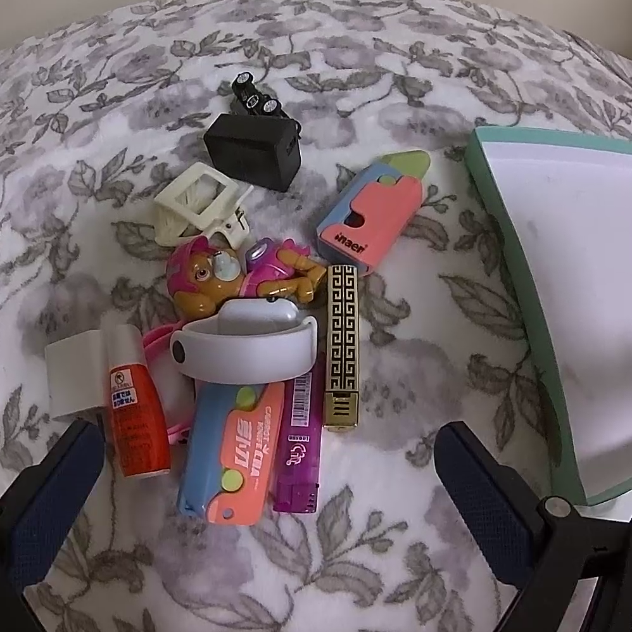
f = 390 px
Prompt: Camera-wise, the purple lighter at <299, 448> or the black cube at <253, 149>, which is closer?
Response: The purple lighter, it seems.

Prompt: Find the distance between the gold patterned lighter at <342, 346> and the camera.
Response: 17.6cm.

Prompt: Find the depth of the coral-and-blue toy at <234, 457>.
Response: It's 15.7cm away.

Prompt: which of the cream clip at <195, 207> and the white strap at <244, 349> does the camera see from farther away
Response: The cream clip.

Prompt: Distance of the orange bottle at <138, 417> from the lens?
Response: Its depth is about 16.2cm.

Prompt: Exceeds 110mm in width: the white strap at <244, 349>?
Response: No

